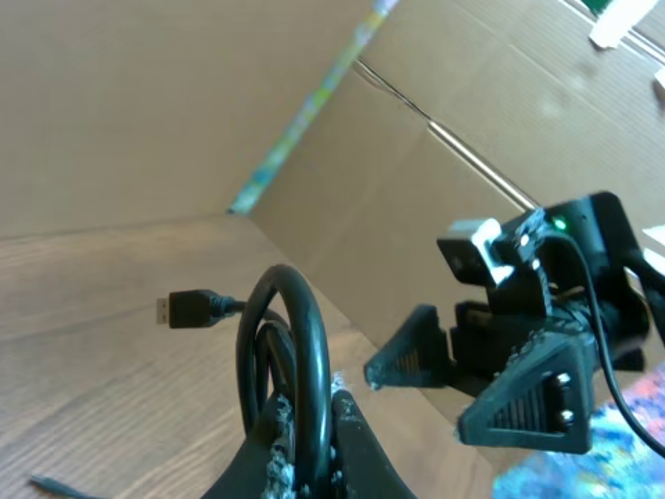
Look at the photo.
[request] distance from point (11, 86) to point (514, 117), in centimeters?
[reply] Somewhere around 76.6 centimeters.
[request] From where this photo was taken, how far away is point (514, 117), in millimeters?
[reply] About 825 millimeters.
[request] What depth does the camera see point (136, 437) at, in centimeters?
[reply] About 51.4 centimeters.
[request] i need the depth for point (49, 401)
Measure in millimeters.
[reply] It's about 482 millimeters away.
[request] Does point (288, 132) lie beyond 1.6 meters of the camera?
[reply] No
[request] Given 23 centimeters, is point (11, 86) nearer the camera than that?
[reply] No
